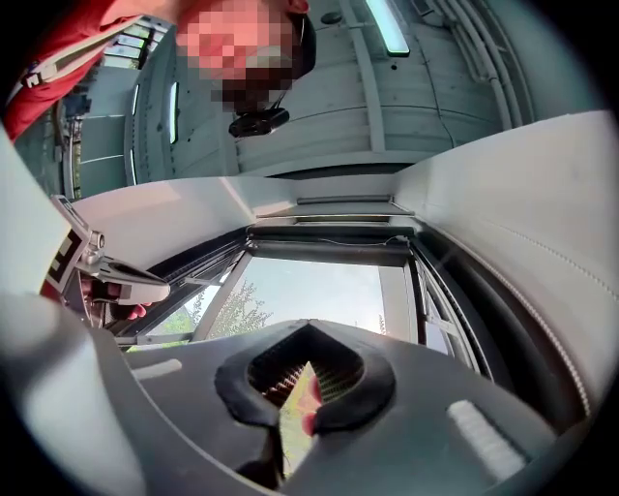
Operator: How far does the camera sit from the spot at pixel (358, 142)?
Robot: 1.196 m
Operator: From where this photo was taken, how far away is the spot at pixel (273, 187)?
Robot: 0.882 m
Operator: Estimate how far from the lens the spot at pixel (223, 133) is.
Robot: 1.468 m
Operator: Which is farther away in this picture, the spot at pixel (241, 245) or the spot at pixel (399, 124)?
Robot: the spot at pixel (399, 124)
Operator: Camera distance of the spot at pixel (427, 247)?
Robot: 0.347 m
